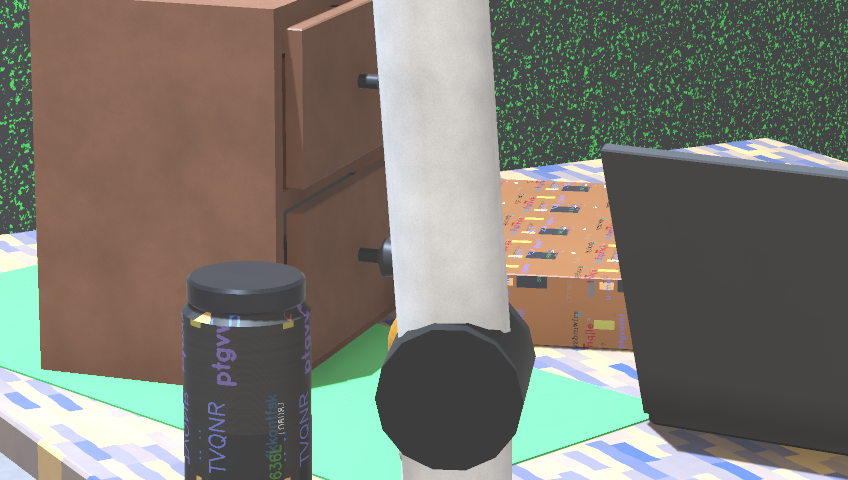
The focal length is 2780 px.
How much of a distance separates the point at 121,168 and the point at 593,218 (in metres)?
0.419

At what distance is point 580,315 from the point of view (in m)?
1.932

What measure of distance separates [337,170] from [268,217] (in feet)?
0.363

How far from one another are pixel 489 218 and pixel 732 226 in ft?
0.795

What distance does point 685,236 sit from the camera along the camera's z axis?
1675mm

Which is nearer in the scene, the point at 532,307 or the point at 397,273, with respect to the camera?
the point at 397,273

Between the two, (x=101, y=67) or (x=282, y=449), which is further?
(x=101, y=67)

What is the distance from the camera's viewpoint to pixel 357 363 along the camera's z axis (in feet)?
6.234

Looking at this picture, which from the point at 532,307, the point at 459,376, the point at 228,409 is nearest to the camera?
the point at 459,376

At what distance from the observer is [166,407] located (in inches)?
71.01

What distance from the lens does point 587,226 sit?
6.776 feet

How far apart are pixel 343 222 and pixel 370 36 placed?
0.425ft

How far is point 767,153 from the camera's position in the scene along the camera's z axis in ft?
8.368

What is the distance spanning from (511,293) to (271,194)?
0.223m

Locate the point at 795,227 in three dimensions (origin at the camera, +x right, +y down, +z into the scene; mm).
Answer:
(218, -7, 1633)

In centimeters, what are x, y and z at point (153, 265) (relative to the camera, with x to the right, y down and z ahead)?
(-17.8, 1.7, 183.6)

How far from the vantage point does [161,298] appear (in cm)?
184.0

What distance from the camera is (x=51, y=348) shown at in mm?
1878

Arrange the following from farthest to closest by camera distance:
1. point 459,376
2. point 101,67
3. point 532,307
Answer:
point 532,307, point 101,67, point 459,376

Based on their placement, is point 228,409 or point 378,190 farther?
point 378,190

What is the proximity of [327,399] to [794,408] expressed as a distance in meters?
0.310

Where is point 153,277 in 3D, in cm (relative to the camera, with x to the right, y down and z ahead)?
(-17.9, 2.5, 183.8)

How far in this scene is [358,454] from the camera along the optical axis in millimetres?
1713
